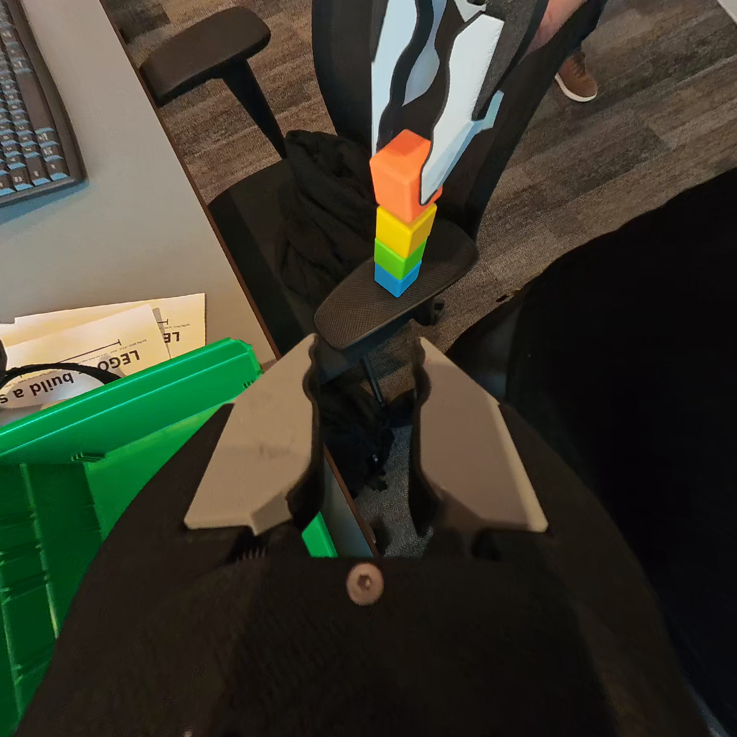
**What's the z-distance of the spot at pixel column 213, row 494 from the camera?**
I'd say 6.7cm.

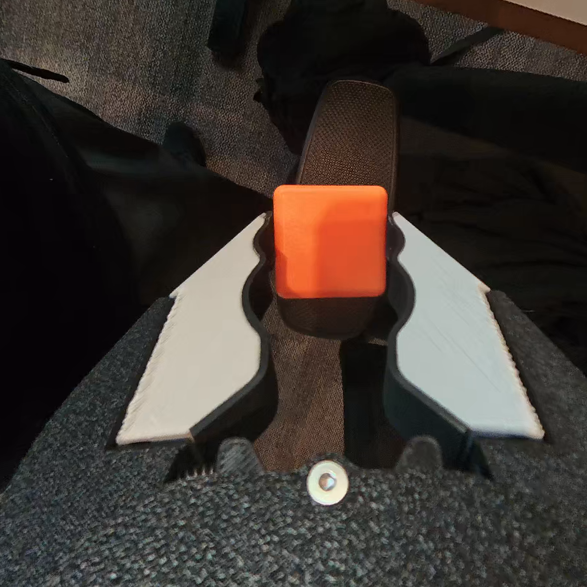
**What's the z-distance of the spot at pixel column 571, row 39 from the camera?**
I'd say 21.3cm.

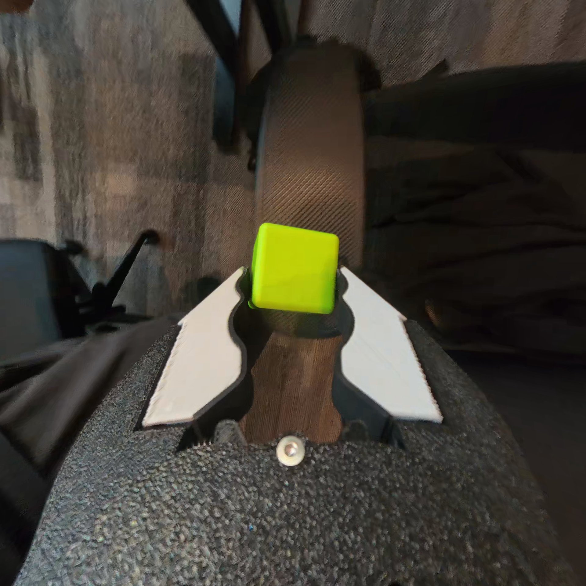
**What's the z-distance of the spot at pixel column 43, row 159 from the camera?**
I'd say 102.2cm.

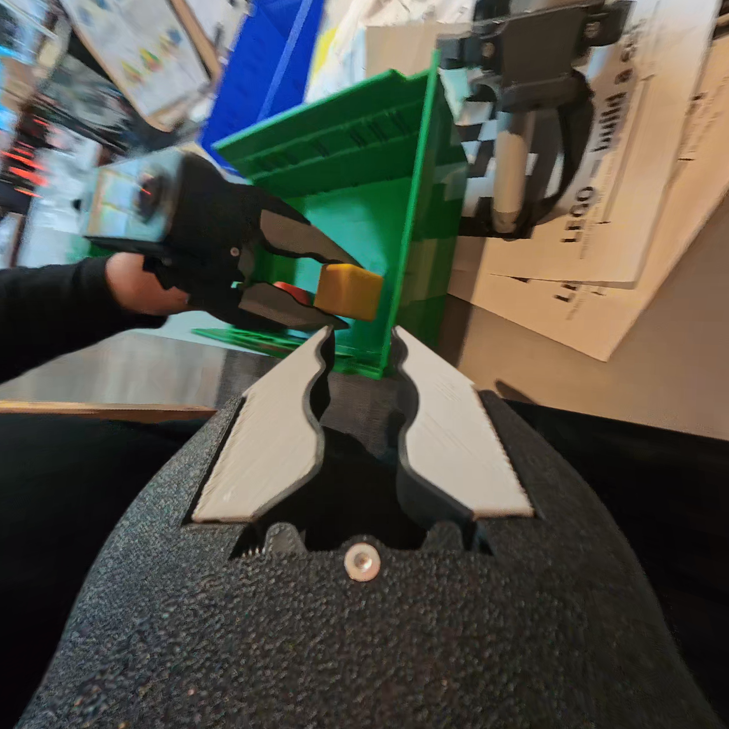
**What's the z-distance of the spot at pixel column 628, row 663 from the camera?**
I'd say 4.2cm.

